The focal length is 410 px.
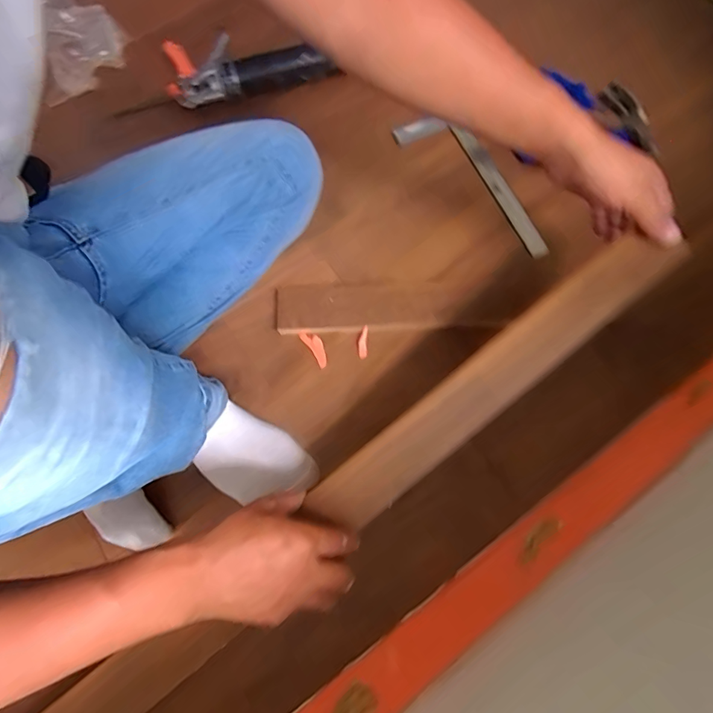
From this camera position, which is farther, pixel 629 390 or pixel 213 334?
pixel 213 334

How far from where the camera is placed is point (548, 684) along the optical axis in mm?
634

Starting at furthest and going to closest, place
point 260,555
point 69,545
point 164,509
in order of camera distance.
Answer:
point 69,545 > point 164,509 > point 260,555

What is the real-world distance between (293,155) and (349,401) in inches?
13.12

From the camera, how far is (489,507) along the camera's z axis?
508 mm

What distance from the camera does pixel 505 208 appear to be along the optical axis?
634 mm

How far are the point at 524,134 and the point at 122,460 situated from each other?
0.420 meters

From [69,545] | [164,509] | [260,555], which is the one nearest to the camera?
[260,555]

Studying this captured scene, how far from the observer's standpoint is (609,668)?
604 mm

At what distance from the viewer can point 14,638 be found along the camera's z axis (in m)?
0.253

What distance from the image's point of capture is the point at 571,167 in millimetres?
385

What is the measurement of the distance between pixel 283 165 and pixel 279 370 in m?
0.274

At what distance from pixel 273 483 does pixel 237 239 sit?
0.306 m

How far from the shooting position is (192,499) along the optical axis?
538 millimetres

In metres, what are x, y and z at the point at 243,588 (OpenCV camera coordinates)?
(-0.088, 0.180, 0.321)

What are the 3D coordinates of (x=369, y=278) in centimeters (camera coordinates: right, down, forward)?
(1.9, -11.6, 61.3)

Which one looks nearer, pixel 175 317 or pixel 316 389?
pixel 175 317

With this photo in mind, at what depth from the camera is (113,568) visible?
0.296 meters

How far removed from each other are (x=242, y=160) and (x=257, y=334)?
0.762ft

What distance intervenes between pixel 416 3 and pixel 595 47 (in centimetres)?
91.6

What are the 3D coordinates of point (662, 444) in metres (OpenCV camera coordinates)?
(0.408, 0.117, 0.554)

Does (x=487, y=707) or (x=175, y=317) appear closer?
(x=175, y=317)

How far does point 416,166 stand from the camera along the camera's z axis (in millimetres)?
684
